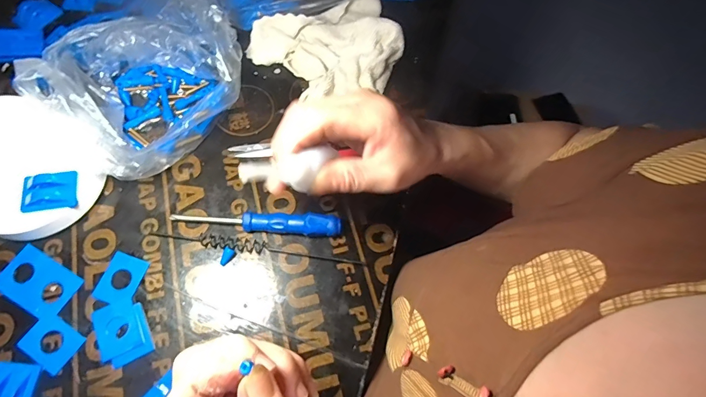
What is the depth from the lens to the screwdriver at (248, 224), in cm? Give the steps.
Edge pixels: (171, 219), (341, 219)
Real size across the line of sight ≈ 15.4 cm
Size in pixels = 341 - 171 = 170 px
Focal length ≈ 380 px
Distance = focal length · real size / size in pixels = 380 · 15.4 / 170 = 34.4 cm
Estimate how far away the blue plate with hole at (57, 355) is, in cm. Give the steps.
Edge pixels: (32, 326), (70, 359)
Real size across the line of sight ≈ 4.0 cm
Size in pixels = √((70 - 32)² + (359 - 326)²) = 50 px
Distance = focal length · real size / size in pixels = 380 · 4.0 / 50 = 30.4 cm
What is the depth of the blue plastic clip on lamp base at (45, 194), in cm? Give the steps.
Edge pixels: (21, 195), (77, 189)
Real size across the line of sight ≈ 4.7 cm
Size in pixels = √((77 - 21)² + (195 - 189)²) = 56 px
Distance = focal length · real size / size in pixels = 380 · 4.7 / 56 = 31.9 cm
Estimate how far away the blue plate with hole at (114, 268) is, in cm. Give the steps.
Edge pixels: (131, 255), (109, 304)
Real size across the line of sight ≈ 4.6 cm
Size in pixels = √((131 - 109)² + (304 - 255)²) = 54 px
Distance = focal length · real size / size in pixels = 380 · 4.6 / 54 = 32.4 cm
